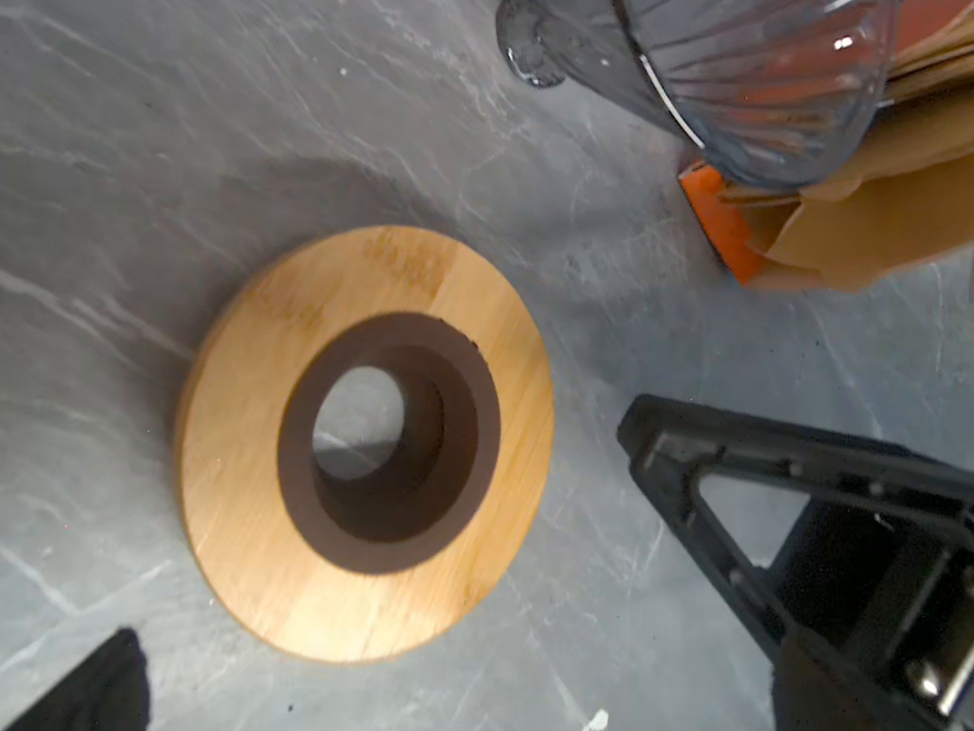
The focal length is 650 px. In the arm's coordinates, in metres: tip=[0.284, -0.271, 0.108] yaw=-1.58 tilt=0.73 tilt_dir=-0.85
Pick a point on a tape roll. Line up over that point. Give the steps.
Tape roll: at (343, 566)
Going straight down, the gripper lands at: (298, 537)
Offset right in the image ≈ 0.011 m
Offset up in the image ≈ -0.009 m
Image right, in the arm's axes = (cos(yaw), sin(yaw)) = (cos(-1.58), sin(-1.58)) = (-0.009, -1.000)
Image up, in the arm's axes = (-sin(yaw), cos(yaw)) = (1.000, -0.009)
Move = offset right · image right + offset up · image up = 0.011 · (-0.009, -1.000) + (-0.009) · (1.000, -0.009) = (-0.009, -0.011) m
Target = tip + move = (0.284, -0.271) + (-0.009, -0.011) = (0.275, -0.282) m
Length of the move = √((-0.009)² + (-0.011)²) = 0.014 m
Lined up to begin with (within 0.02 m)? 0.014 < 0.02, so yes
